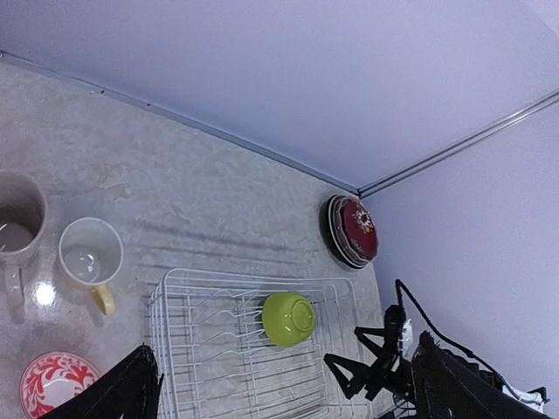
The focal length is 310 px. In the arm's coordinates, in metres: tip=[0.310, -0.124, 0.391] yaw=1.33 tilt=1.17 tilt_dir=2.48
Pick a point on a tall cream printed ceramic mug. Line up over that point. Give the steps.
Tall cream printed ceramic mug: at (90, 244)
Going straight down, the gripper lands at: (89, 356)
Gap right in the image ≈ -0.031 m
Gap up in the image ≈ 0.147 m
Image right, in the arm's axes = (cos(yaw), sin(yaw)) = (cos(1.33), sin(1.33)) = (0.238, 0.971)
Image up, in the arm's axes = (-sin(yaw), cos(yaw)) = (-0.971, 0.238)
Move = gap right × image right + gap up × image up = -0.031 × (0.238, 0.971) + 0.147 × (-0.971, 0.238) = (-0.150, 0.005) m
Target = tip + move = (0.310, -0.124) + (-0.150, 0.005) = (0.160, -0.119) m
Length of the move = √((-0.150)² + 0.005²) = 0.150 m
Lined up to begin with (within 0.02 m)? 0.150 ≥ 0.02, so no
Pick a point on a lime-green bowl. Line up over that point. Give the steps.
Lime-green bowl: at (288, 312)
Going straight down, the gripper lands at: (89, 356)
Gap right in the image ≈ 0.308 m
Gap up in the image ≈ 0.111 m
Image right, in the arm's axes = (cos(yaw), sin(yaw)) = (cos(1.33), sin(1.33)) = (0.238, 0.971)
Image up, in the arm's axes = (-sin(yaw), cos(yaw)) = (-0.971, 0.238)
Move = gap right × image right + gap up × image up = 0.308 × (0.238, 0.971) + 0.111 × (-0.971, 0.238) = (-0.034, 0.325) m
Target = tip + move = (0.310, -0.124) + (-0.034, 0.325) = (0.276, 0.201) m
Length of the move = √((-0.034)² + 0.325²) = 0.327 m
Lined up to begin with (within 0.02 m)? 0.327 ≥ 0.02, so no
